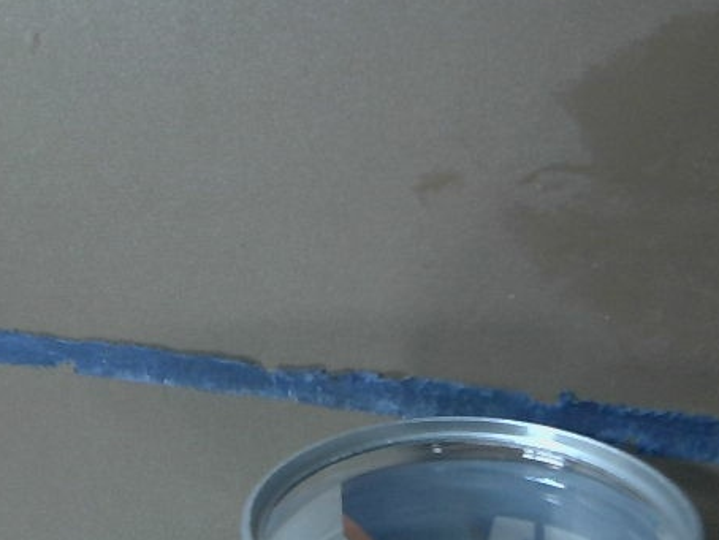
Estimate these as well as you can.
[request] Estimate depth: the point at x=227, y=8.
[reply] From the viewpoint of this photo, the point at x=227, y=8 is 16.4 centimeters away.
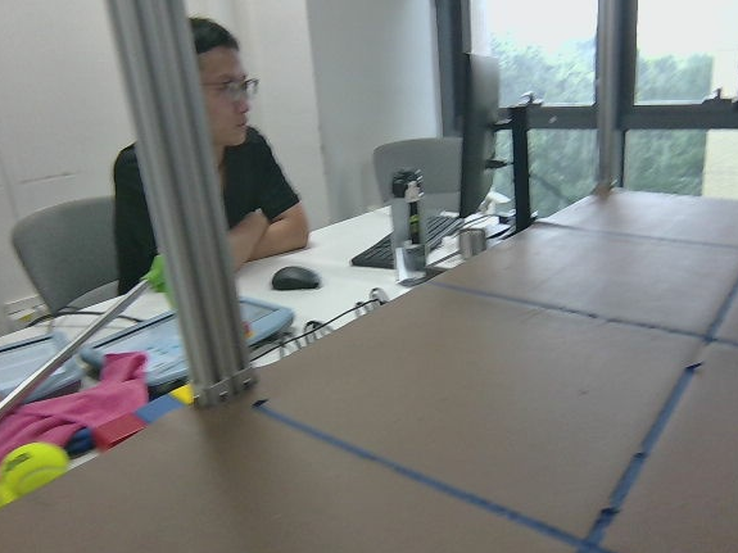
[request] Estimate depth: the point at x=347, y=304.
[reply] From the viewpoint of this photo, the point at x=347, y=304 is 114.8 centimeters away.
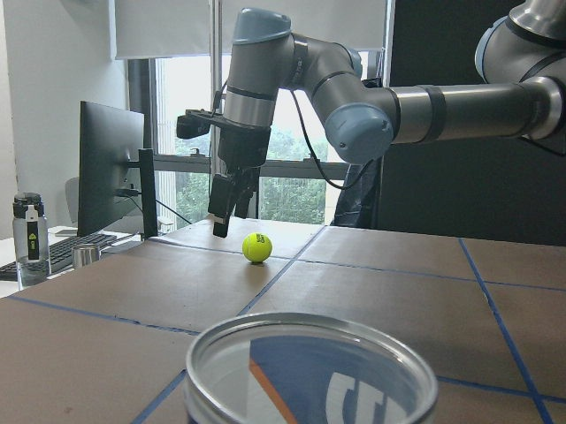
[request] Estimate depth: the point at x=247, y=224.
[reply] From the viewpoint of this photo, the point at x=247, y=224 is 131.6 centimeters away.
